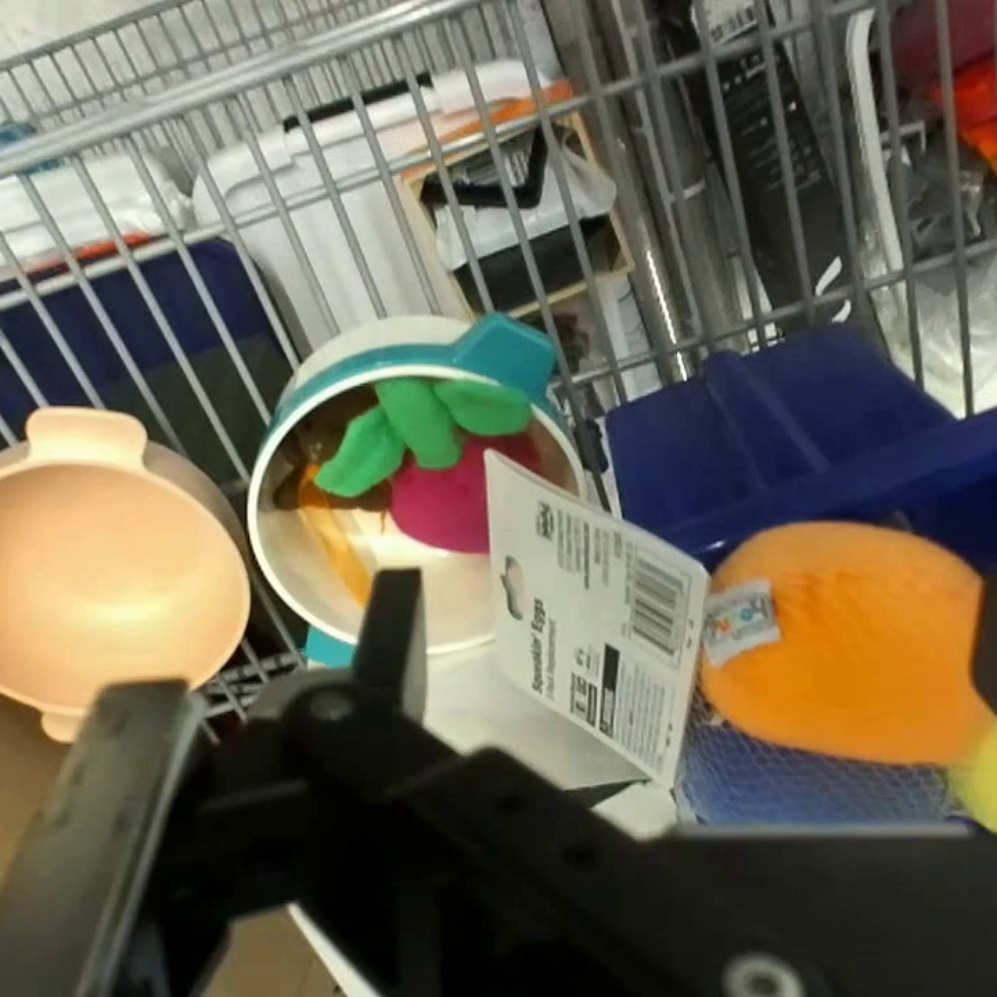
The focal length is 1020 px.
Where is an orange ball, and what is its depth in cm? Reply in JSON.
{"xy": [843, 645], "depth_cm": 25.2}
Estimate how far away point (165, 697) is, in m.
0.112
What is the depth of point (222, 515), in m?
0.386
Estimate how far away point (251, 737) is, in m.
0.116
